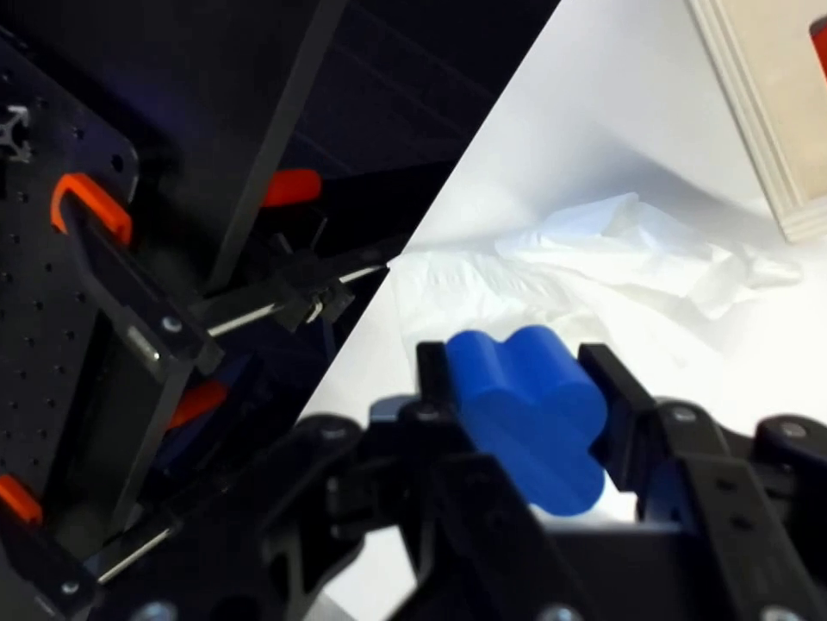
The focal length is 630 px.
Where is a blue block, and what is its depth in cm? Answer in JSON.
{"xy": [531, 404], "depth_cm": 14.3}
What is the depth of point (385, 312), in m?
0.429
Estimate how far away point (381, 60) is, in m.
1.224
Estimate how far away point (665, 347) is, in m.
0.315
